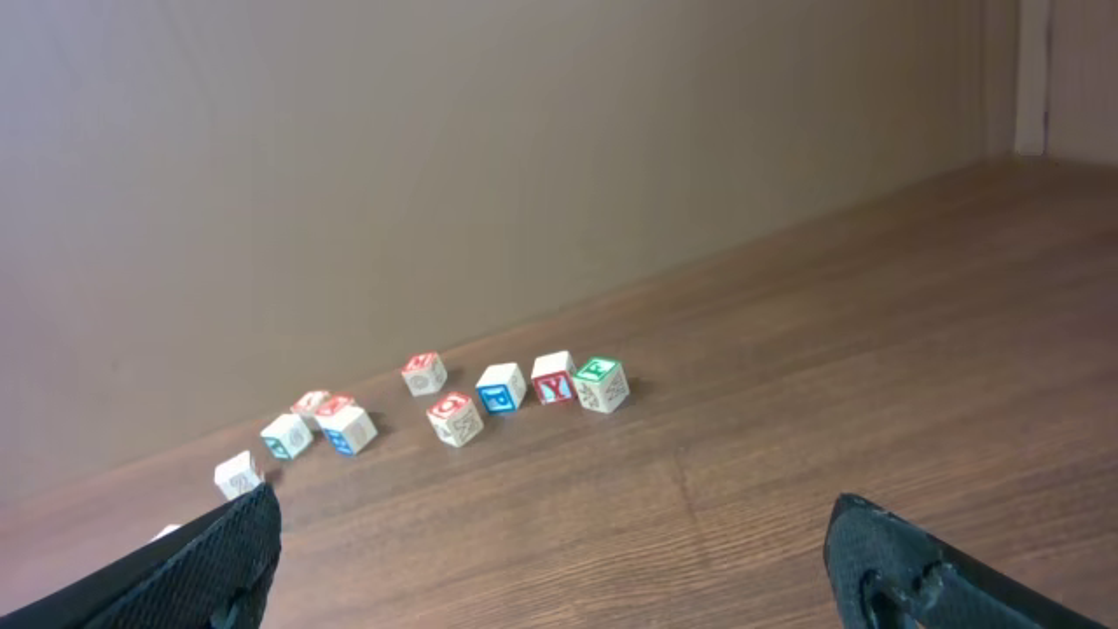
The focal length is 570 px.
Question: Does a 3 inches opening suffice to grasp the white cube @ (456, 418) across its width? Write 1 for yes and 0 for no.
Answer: 1

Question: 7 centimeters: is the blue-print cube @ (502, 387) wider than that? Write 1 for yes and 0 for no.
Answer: 0

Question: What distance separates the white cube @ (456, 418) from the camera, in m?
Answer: The white cube @ (456, 418) has a depth from the camera of 0.458 meters.

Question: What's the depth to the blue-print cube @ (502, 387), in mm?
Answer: From where the picture was taken, the blue-print cube @ (502, 387) is about 474 millimeters away.

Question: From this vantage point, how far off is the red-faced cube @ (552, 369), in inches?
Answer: The camera is separated from the red-faced cube @ (552, 369) by 18.3 inches.

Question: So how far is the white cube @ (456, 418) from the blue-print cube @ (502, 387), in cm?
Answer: The vector from the white cube @ (456, 418) to the blue-print cube @ (502, 387) has a length of 4.5 centimeters.

